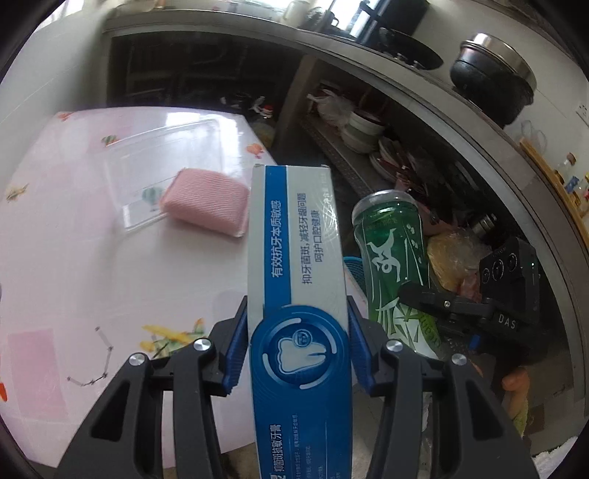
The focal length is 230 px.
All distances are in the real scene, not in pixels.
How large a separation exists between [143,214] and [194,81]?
4.376ft

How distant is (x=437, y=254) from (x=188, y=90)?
1.570m

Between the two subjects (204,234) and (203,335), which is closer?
(203,335)

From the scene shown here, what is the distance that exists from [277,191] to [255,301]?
0.061 metres

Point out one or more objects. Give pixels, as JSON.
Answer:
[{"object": "dark pot", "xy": [493, 81]}, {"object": "pink table", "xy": [74, 258]}, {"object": "clear plastic lid", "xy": [162, 162]}]

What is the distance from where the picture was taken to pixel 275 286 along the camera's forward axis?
10.3 centimetres

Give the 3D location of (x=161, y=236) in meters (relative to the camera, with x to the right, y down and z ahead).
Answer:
(-0.156, -0.012, 0.233)

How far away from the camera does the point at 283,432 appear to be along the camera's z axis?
0.245 ft

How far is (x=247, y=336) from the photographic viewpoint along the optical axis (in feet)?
0.323

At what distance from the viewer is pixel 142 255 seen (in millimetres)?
210

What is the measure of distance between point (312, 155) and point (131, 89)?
1.319 m

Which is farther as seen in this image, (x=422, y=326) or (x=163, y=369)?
(x=422, y=326)

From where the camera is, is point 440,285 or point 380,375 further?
point 440,285

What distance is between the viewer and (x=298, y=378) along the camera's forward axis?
86mm

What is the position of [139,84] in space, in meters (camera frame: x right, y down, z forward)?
(-1.010, -1.055, 0.915)

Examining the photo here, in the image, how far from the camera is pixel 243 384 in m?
0.173

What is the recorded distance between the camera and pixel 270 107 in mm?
955

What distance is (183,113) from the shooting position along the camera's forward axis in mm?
418
